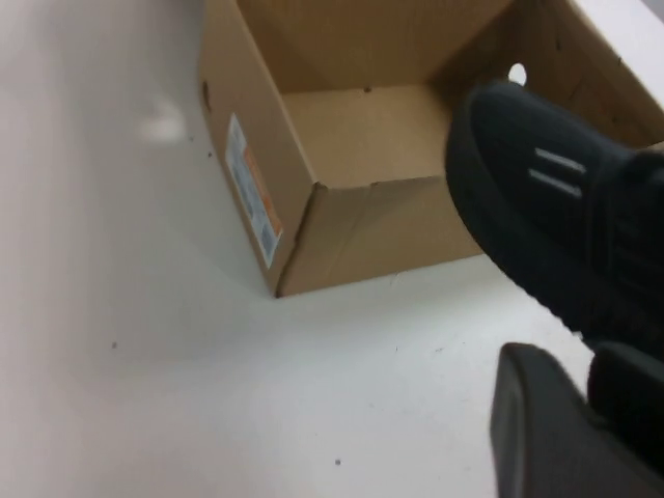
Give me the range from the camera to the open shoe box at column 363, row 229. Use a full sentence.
The open shoe box at column 363, row 229 sits 41.1 centimetres from the camera.
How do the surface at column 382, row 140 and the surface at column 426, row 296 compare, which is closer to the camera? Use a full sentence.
Between the surface at column 382, row 140 and the surface at column 426, row 296, the lens is nearest to the surface at column 426, row 296.
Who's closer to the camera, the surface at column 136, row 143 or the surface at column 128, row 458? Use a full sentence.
Of the surface at column 136, row 143 and the surface at column 128, row 458, the shallower in depth is the surface at column 128, row 458.
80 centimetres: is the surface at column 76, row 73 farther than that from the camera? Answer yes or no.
no
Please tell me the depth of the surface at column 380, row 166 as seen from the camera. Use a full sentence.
Seen from the camera, the surface at column 380, row 166 lies at a depth of 55.3 centimetres.
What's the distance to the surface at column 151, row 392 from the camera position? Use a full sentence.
The camera sees the surface at column 151, row 392 at a depth of 39.5 centimetres.
